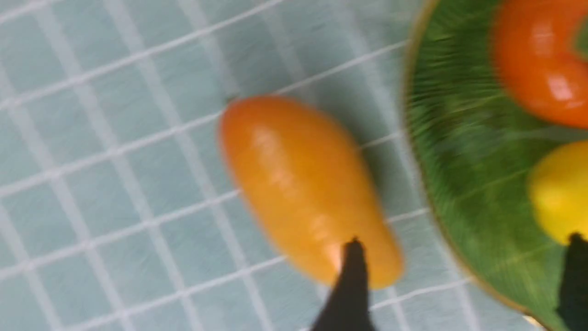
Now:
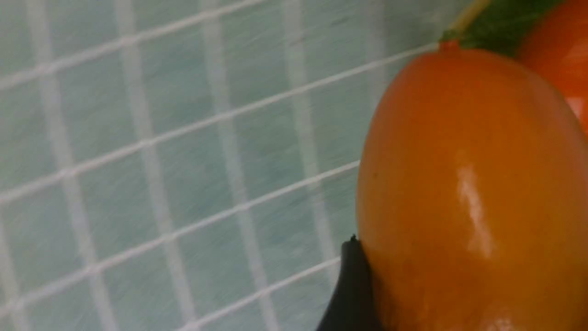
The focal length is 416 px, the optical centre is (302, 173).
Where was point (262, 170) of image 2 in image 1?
hidden
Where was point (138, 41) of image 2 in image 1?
[162, 47]
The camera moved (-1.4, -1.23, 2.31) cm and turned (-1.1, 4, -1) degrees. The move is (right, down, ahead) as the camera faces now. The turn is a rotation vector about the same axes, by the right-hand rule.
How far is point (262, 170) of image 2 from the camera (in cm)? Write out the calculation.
Same point in image 1: hidden, so can't triangulate
Depth ≈ 23.2 cm
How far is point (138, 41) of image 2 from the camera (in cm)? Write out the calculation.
Same point in image 1: (162, 47)
Lens distortion: small
Without the rotation = (162, 47) rotated by (1.1, -4, 1) degrees = (130, 32)
Parallax in y = 32 - 41 = -9 px, too small to triangulate
Depth ≈ 22.0 cm
